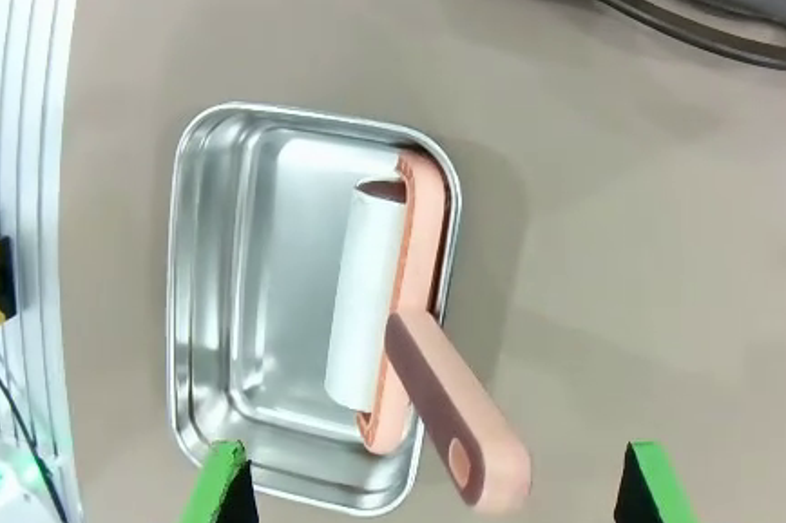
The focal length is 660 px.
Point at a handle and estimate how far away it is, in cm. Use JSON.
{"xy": [484, 458], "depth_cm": 17.5}
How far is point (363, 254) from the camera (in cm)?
27.8
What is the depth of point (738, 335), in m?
0.312
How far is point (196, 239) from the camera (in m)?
0.297
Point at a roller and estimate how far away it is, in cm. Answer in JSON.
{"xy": [392, 361], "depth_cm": 25.8}
